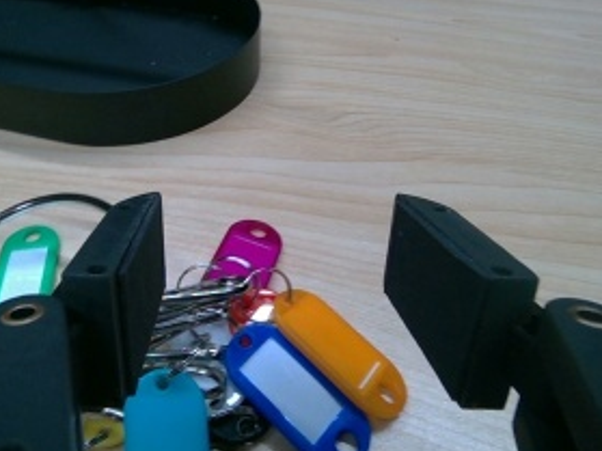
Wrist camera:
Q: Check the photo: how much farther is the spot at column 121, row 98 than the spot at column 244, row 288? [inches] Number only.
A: 2.3
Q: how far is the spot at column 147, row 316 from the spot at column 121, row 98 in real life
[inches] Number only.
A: 5.8
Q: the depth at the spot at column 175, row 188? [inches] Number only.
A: 7.9
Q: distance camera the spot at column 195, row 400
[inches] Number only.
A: 4.7
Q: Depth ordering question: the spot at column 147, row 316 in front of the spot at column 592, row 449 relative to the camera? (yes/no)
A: No.
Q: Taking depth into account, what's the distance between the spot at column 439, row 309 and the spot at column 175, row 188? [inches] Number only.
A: 5.6
